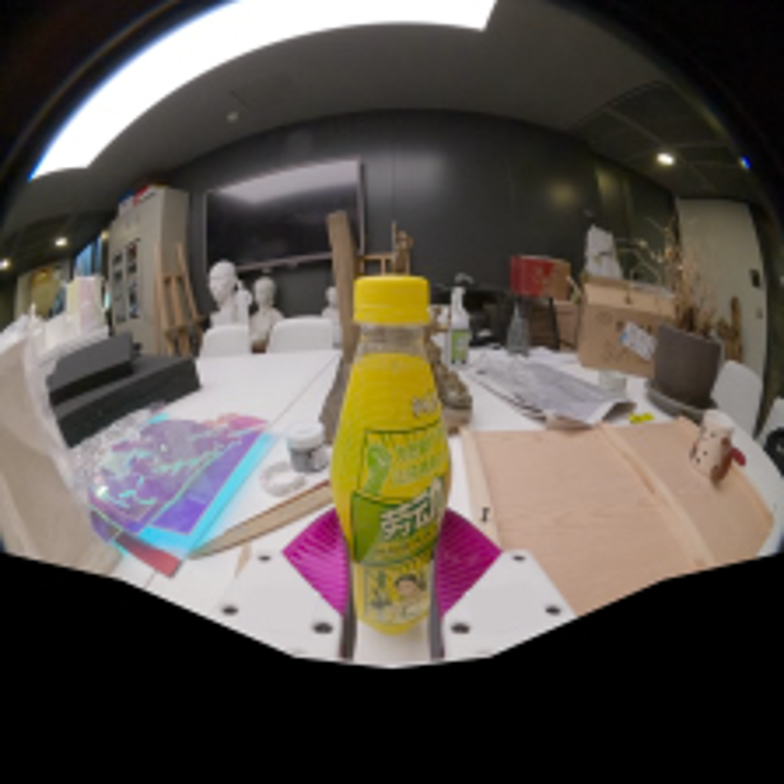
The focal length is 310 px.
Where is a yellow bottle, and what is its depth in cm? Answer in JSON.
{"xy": [390, 456], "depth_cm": 10.5}
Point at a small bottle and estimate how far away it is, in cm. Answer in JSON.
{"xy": [460, 337], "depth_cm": 81.6}
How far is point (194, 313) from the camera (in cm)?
234.1
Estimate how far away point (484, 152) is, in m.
1.965
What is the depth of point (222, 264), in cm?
208.9
